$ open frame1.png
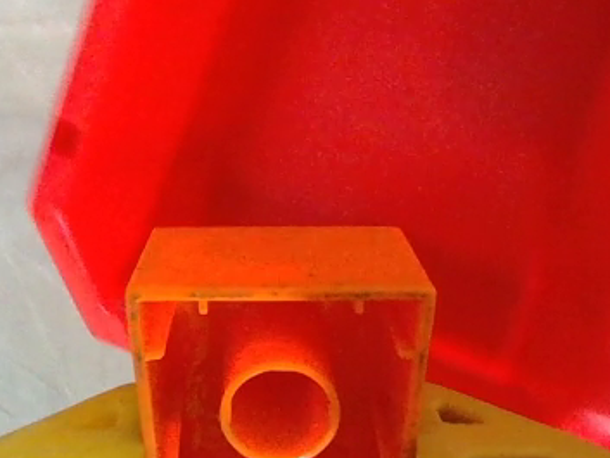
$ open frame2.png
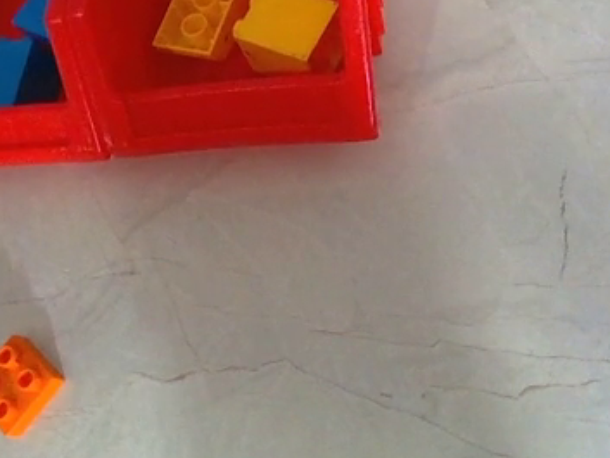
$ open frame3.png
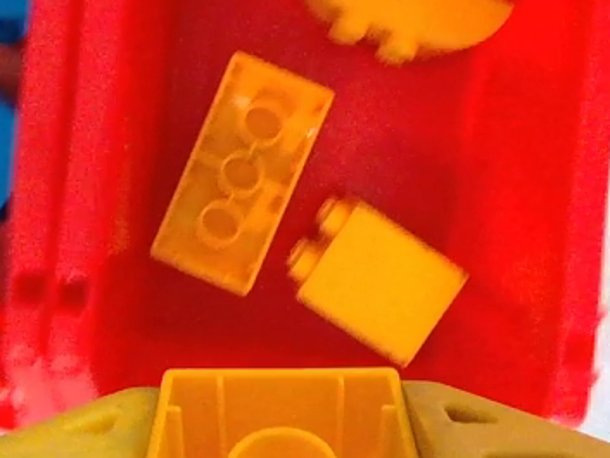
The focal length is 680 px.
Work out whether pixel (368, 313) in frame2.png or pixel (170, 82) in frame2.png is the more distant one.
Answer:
Pixel (170, 82) in frame2.png
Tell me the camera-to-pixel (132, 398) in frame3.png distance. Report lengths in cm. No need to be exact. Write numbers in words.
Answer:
Nine centimetres
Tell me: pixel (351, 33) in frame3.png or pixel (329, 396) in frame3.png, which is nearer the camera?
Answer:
Pixel (329, 396) in frame3.png
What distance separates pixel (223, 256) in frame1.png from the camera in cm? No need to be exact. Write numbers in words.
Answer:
Eight centimetres
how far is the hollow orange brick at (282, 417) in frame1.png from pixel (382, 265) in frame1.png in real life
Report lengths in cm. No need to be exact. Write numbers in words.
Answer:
Two centimetres
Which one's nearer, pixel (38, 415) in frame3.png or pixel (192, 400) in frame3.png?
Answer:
Pixel (192, 400) in frame3.png
